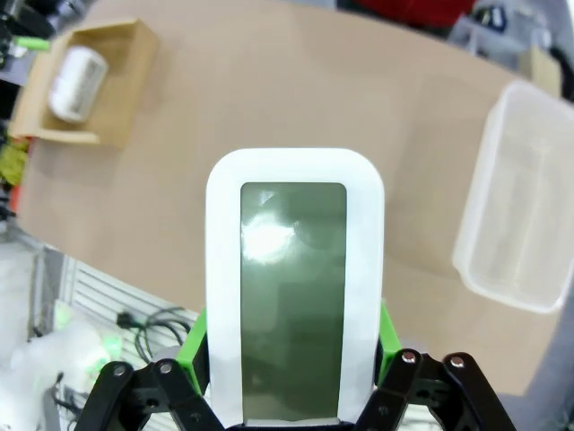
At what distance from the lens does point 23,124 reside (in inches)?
19.83

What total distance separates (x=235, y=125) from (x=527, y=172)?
1.732 feet

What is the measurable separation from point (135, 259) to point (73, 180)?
0.222 metres

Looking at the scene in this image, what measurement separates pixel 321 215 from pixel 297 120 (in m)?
0.439

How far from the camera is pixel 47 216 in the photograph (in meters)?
0.576

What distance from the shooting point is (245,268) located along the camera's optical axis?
110mm

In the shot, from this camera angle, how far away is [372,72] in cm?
50.2

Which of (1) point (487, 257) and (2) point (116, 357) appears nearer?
(1) point (487, 257)

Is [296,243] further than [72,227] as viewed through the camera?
No

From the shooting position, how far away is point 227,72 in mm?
530

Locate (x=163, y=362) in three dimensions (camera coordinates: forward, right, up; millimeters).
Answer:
(98, -42, -48)

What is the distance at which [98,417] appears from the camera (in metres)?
0.073

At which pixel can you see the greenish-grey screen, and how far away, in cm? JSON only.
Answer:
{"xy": [293, 297], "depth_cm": 10.9}

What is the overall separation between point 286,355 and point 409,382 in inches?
1.72

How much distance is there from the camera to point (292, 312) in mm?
109

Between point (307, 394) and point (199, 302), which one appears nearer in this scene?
point (307, 394)

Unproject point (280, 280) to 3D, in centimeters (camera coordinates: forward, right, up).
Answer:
(11.0, -0.2, -2.0)

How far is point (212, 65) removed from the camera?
21.02 inches
